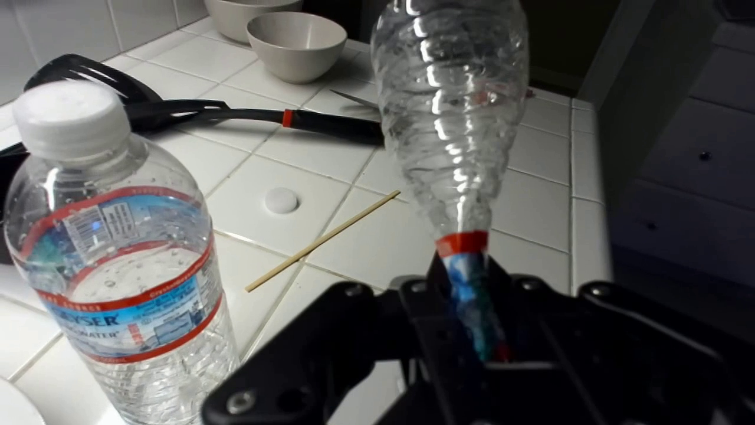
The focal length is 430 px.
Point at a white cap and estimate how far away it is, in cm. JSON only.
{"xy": [281, 200], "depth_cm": 41.3}
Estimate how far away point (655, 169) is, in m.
1.356
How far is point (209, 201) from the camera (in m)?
0.403
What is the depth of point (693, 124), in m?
1.234
